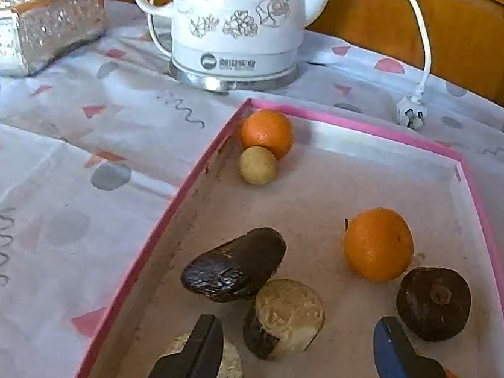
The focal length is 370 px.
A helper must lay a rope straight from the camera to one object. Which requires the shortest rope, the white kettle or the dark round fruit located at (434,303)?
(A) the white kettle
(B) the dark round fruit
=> B
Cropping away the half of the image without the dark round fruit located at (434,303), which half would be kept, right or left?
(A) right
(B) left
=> A
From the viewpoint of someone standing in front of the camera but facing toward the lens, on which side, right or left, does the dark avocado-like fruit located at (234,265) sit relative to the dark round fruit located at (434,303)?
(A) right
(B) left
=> A
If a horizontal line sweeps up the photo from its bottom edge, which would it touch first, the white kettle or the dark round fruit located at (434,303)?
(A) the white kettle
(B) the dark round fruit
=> B
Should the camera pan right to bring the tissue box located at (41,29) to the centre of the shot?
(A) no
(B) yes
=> A
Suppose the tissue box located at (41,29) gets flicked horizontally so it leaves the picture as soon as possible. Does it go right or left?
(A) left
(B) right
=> A
